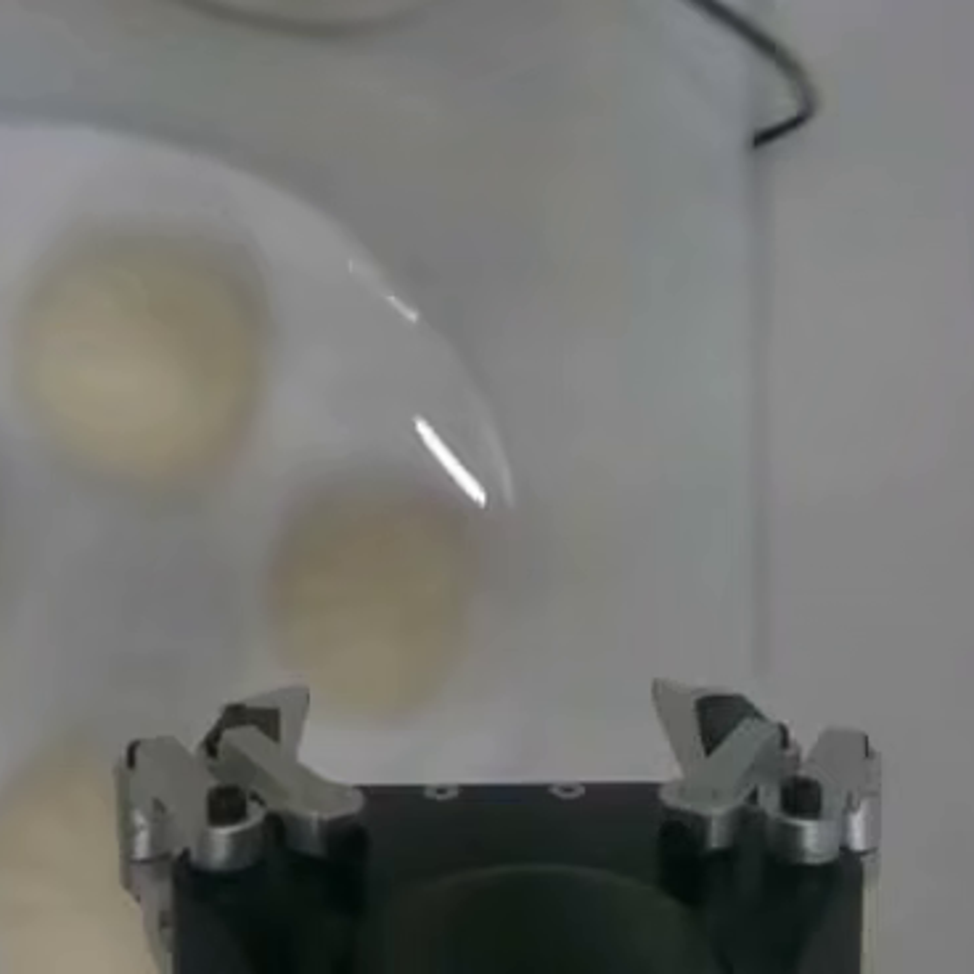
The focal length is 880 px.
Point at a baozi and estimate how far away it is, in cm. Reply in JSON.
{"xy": [374, 588], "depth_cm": 34.6}
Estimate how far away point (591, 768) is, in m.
0.40
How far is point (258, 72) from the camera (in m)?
0.34
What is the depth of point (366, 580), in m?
0.34
